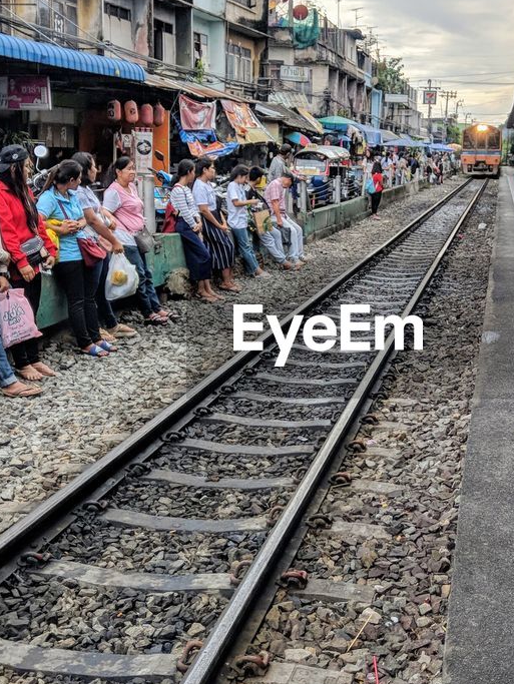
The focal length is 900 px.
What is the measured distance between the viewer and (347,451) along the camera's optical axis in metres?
6.16

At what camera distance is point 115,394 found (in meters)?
7.71

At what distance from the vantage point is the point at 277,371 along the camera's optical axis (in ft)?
27.7

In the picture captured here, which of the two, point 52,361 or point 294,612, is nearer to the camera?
point 294,612

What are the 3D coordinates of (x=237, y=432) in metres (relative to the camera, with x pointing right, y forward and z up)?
(-0.13, 6.66, -0.66)

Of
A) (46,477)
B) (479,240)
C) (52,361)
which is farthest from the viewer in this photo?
(479,240)

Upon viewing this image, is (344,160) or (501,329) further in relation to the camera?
(344,160)

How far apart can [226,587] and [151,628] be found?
430 mm

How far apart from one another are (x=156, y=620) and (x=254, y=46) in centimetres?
3635

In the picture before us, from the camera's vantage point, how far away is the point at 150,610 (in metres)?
4.15

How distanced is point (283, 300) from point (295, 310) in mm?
1293

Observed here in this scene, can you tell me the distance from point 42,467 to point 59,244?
303cm

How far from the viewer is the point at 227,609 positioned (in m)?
3.88

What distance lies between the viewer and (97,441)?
21.3ft

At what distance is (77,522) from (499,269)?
1103 centimetres

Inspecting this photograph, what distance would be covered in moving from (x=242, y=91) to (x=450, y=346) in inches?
1049

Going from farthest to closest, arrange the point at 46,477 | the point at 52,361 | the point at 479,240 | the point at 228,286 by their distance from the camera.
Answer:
the point at 479,240 → the point at 228,286 → the point at 52,361 → the point at 46,477

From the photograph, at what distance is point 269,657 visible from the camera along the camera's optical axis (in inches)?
146

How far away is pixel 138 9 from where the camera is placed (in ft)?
87.7

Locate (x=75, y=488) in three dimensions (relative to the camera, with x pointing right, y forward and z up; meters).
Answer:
(-1.02, 5.23, -0.83)

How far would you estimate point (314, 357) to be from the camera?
9002 mm

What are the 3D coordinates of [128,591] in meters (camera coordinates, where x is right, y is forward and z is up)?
(-0.60, 4.32, -1.17)
